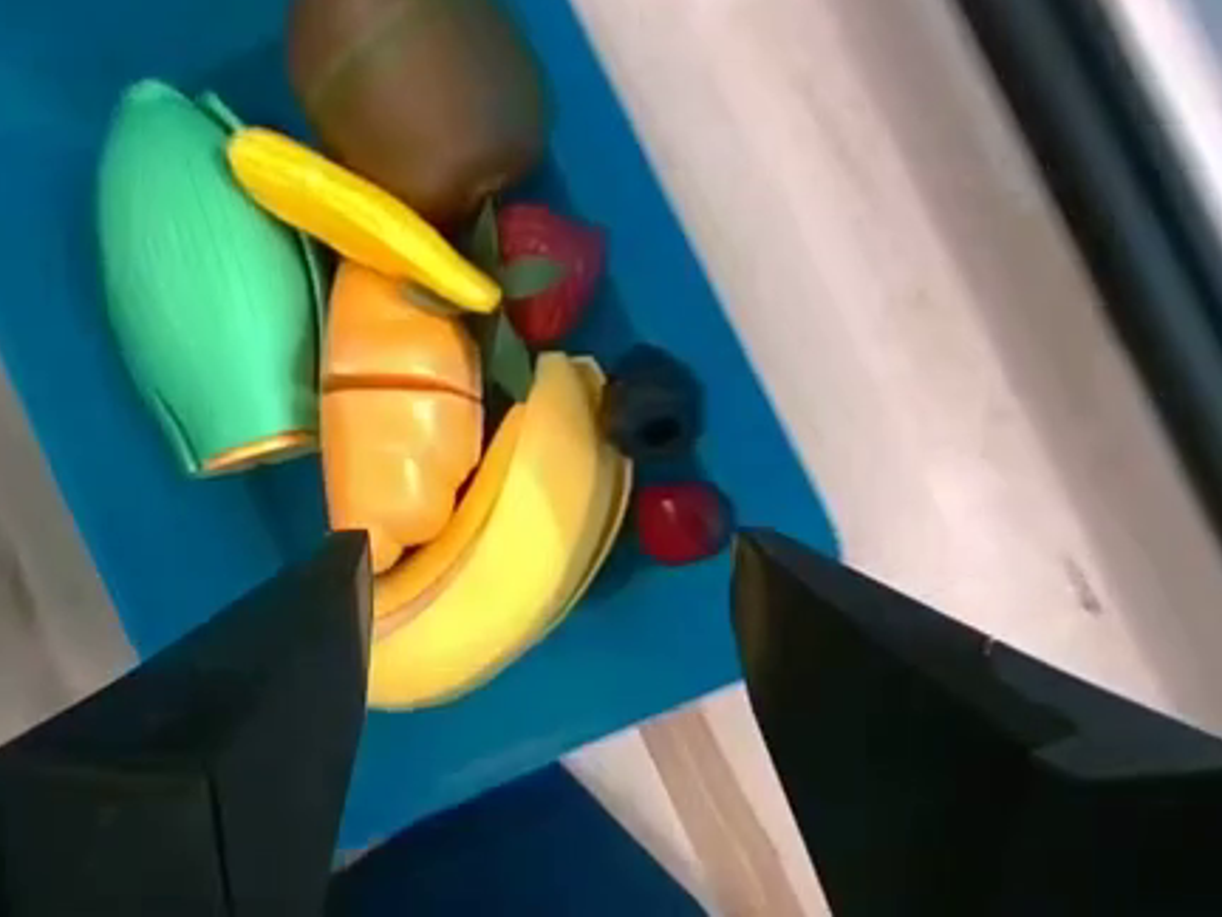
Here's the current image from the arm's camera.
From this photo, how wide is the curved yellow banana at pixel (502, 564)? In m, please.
0.033 m
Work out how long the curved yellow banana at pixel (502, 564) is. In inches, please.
3.1 in
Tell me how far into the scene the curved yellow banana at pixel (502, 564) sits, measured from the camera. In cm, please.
20.1 cm
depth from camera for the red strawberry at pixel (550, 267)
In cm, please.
19.8 cm
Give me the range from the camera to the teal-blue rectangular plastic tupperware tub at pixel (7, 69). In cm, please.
19.9 cm
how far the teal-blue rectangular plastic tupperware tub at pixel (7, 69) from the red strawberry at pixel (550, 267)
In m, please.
0.126 m
